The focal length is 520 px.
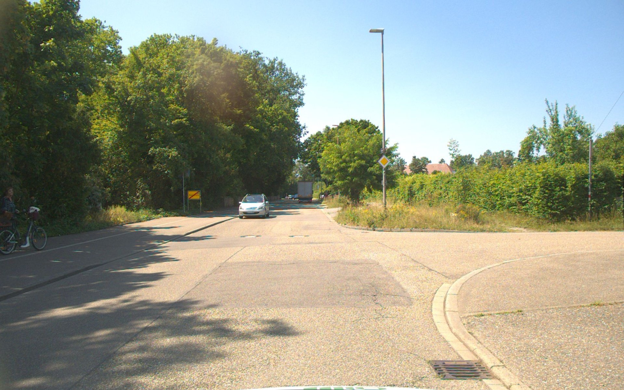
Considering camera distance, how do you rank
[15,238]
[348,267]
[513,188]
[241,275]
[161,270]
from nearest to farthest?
[241,275]
[348,267]
[161,270]
[15,238]
[513,188]

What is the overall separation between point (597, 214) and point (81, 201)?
20.2 meters

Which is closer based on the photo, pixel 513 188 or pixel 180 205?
pixel 513 188

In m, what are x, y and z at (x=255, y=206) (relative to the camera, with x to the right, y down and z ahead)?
(-4.03, 0.95, 34.53)

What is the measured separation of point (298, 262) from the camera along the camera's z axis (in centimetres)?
1121

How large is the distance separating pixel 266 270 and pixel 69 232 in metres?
13.4

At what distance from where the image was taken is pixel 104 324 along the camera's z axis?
643 cm

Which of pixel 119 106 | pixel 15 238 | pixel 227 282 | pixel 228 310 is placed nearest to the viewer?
pixel 228 310

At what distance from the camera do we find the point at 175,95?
41.2m

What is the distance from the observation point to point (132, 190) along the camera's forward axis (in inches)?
1468

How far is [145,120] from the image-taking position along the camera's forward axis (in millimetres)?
37391

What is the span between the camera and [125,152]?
131 feet

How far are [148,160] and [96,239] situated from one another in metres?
22.2

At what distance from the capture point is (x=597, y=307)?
6475 mm

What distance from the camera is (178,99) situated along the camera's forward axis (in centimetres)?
4146

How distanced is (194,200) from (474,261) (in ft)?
126

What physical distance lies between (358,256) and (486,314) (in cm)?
568

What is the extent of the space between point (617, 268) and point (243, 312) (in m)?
6.22

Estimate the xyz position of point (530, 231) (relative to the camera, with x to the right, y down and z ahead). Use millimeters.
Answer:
(7238, 1294, 17816)

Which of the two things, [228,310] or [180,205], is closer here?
[228,310]

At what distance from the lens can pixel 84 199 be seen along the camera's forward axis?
2261 centimetres

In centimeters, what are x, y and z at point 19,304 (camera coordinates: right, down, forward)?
(-480, 173, 846)

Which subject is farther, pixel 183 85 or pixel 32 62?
pixel 183 85
